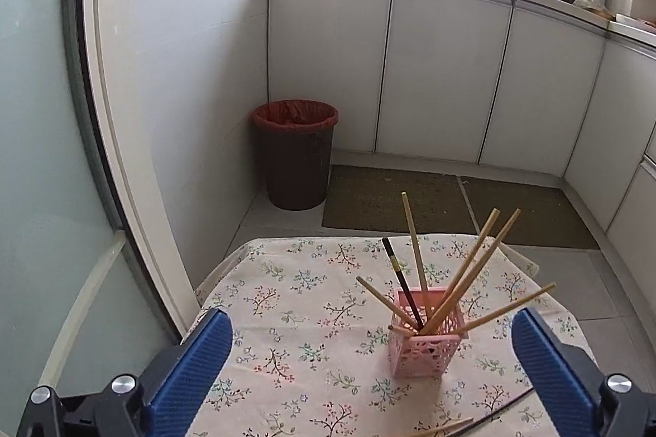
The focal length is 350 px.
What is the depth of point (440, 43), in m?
1.014
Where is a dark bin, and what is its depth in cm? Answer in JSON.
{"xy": [295, 129], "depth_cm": 90.0}
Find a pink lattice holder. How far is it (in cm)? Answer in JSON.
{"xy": [416, 356], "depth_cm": 38.1}
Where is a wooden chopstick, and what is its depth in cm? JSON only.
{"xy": [453, 424], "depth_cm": 35.5}
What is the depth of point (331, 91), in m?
1.128
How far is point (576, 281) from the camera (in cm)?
94.0
